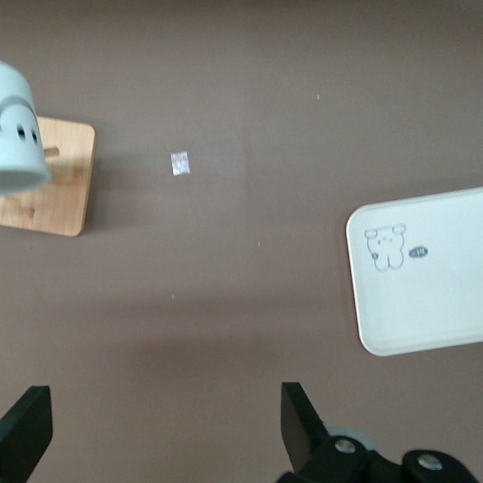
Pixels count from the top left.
> Determine, in the wrist camera frame, whether the TCP must shift up or down to point straight at the small white scrap at (180, 158).
[A] up [B] down
A
> How far in front of the tool tip does the small white scrap at (180, 158) sit along the gripper's pointing direction, ignoring sideways offset?
[A] 11 cm [B] 41 cm [C] 22 cm
B
